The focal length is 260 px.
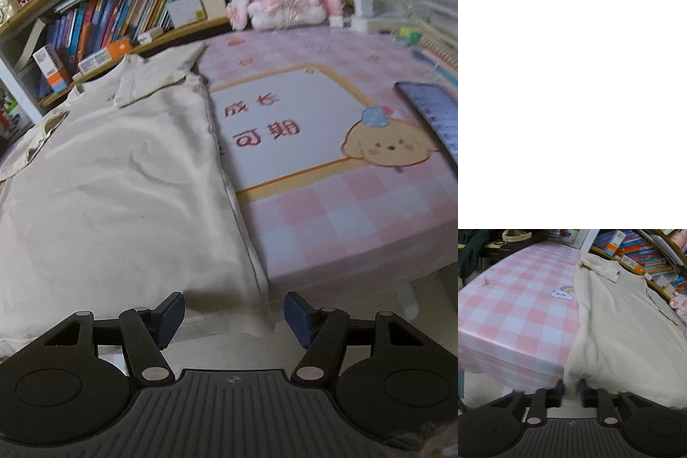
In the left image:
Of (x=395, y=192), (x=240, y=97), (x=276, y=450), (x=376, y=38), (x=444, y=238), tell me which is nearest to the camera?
(x=276, y=450)

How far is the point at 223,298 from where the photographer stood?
160 millimetres

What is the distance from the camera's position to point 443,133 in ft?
0.553

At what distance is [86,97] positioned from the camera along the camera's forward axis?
19.14 inches

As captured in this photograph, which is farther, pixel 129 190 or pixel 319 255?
pixel 129 190

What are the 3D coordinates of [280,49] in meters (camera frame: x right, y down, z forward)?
(0.085, -0.306, 0.365)

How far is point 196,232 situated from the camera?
0.622 feet

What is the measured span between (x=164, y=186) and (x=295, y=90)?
190 mm

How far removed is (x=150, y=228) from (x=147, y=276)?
0.134 feet

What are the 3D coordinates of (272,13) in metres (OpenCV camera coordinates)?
(0.088, -0.445, 0.405)

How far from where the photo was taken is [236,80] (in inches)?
12.60

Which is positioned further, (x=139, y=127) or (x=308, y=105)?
(x=139, y=127)

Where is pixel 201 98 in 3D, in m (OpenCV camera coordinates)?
(-0.034, -0.157, 0.290)

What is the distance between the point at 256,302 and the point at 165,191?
0.123 meters

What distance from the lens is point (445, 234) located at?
0.139 m

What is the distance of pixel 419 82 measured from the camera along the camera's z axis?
23.6 centimetres

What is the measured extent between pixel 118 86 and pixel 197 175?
1.315ft

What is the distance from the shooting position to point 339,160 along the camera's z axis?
0.196m

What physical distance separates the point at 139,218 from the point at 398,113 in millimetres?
273

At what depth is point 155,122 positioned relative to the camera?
11.48 inches

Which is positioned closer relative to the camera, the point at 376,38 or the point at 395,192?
the point at 395,192

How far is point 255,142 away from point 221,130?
0.046 metres

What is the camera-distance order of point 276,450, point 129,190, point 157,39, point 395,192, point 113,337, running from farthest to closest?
point 157,39
point 129,190
point 395,192
point 113,337
point 276,450
